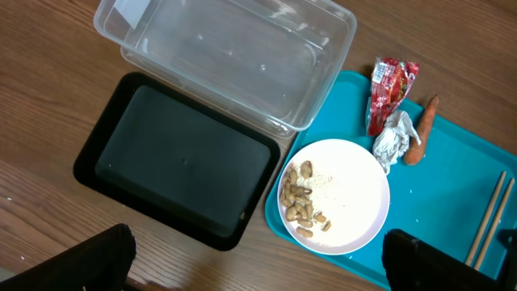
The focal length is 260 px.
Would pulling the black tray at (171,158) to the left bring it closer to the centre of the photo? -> no
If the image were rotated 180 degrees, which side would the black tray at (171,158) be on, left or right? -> right
